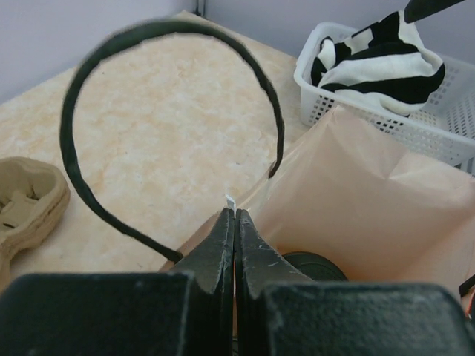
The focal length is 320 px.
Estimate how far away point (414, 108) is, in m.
0.550
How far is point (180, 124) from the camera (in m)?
0.573
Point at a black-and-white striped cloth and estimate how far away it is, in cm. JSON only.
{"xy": [379, 68], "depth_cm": 52.8}
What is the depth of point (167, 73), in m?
0.665
